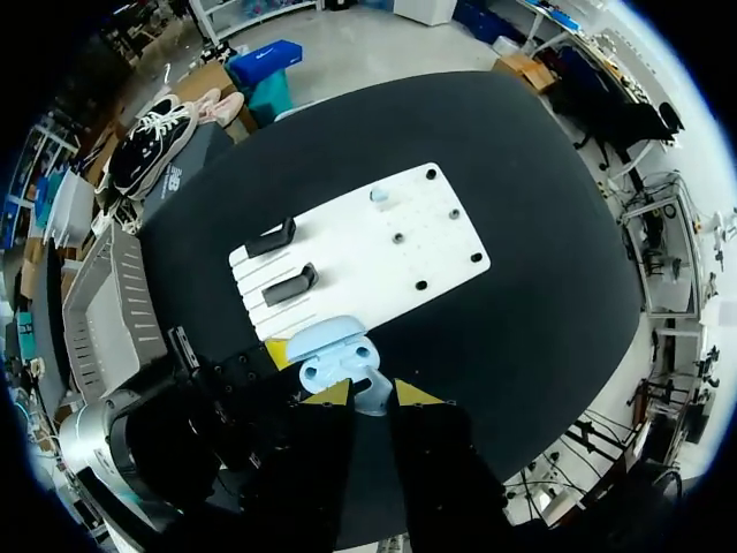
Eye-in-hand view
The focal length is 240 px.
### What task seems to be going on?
Putting earbuds in their holder

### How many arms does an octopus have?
Eight arms

### What's the depth to pixel <387, 142>? Roughly is fine.
About 30 cm.

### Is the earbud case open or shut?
The earbud case is open.

### Does pixel <478, 399> or the small pale-blue earbud at <371, 400> sit farther from the camera?
Pixel <478, 399> is farther.

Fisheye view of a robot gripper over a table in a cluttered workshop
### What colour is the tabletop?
Black

